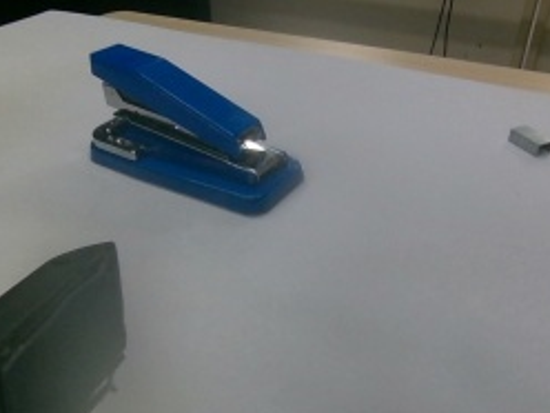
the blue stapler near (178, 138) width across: 6 cm
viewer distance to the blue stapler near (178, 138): 27 cm
